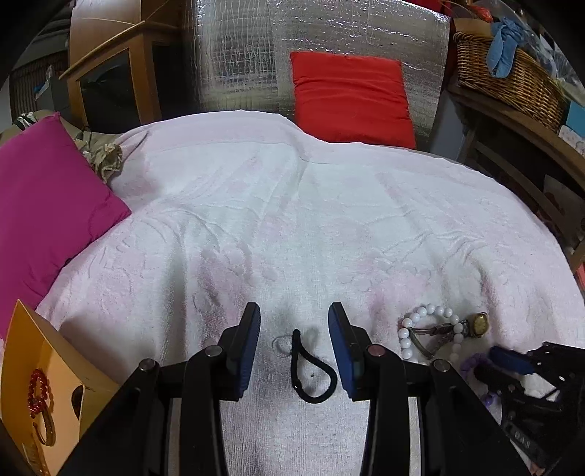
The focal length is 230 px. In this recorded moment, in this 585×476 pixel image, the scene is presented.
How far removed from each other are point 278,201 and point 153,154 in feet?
0.984

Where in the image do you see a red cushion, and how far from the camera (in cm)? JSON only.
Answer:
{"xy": [351, 95], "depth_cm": 54.9}

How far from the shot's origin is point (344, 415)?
130 millimetres

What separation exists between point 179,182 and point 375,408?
1.438ft

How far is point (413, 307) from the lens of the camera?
18.0cm

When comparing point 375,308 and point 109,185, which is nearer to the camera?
point 375,308

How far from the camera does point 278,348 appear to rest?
167mm

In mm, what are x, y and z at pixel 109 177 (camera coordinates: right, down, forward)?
(-395, -160, 345)

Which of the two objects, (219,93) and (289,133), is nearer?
(289,133)

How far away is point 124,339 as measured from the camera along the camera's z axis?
6.09 inches

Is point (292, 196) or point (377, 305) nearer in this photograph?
point (377, 305)

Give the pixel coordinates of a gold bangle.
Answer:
[48, 428]

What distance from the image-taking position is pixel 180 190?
0.362 m

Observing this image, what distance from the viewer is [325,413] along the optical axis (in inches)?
5.18

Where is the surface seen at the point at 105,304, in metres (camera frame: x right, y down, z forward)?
(-0.209, 0.058, 0.181)

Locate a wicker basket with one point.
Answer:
(512, 81)

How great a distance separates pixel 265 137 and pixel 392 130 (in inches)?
16.81

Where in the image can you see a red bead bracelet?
(38, 392)

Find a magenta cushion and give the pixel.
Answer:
[44, 205]

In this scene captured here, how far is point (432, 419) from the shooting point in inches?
1.72

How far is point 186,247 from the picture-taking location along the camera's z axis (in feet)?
0.755

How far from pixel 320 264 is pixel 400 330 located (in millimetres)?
100

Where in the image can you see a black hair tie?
(309, 370)
